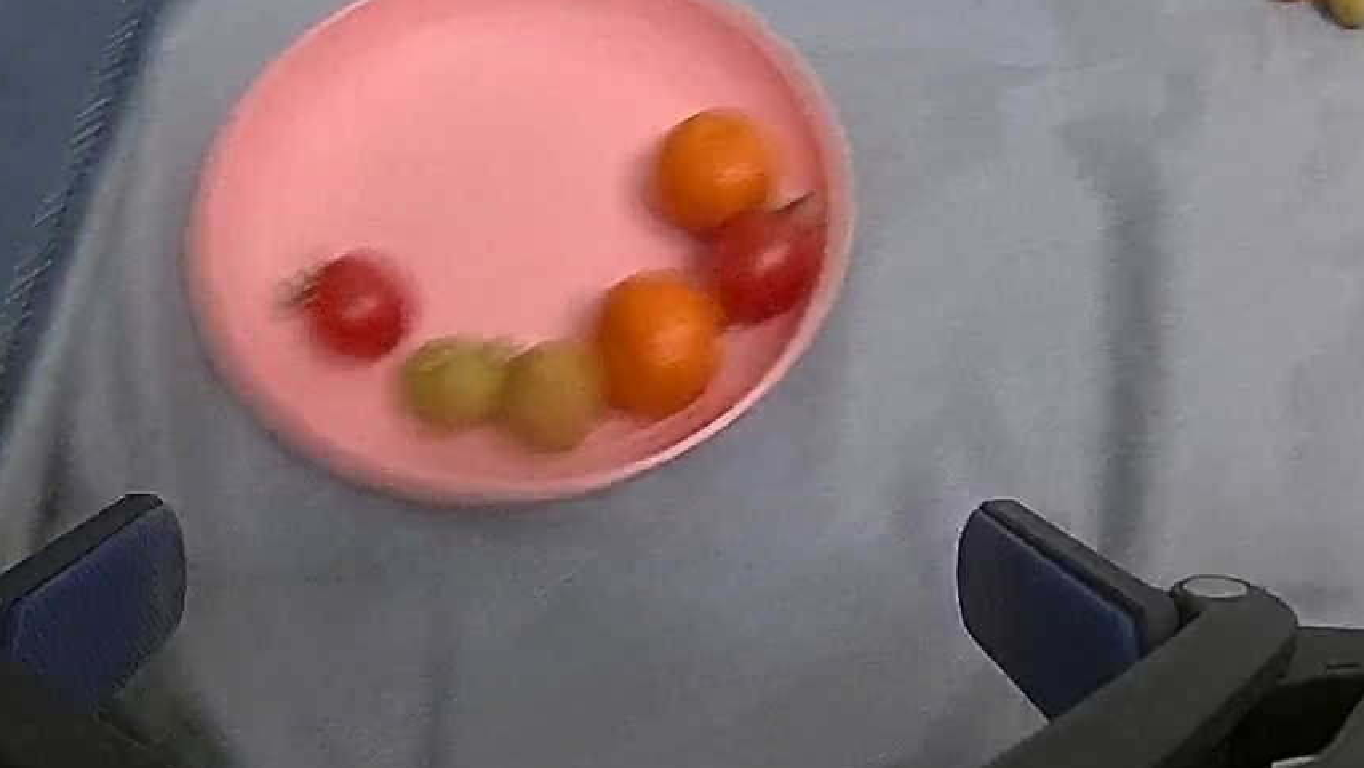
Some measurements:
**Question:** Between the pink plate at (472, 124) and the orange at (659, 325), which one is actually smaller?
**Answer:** orange

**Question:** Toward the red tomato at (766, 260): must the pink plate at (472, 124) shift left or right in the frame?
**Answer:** right

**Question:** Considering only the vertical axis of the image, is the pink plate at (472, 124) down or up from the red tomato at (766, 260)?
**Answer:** up

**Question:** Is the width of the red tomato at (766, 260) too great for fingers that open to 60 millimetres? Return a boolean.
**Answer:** False

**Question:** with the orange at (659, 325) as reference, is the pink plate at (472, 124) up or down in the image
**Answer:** up

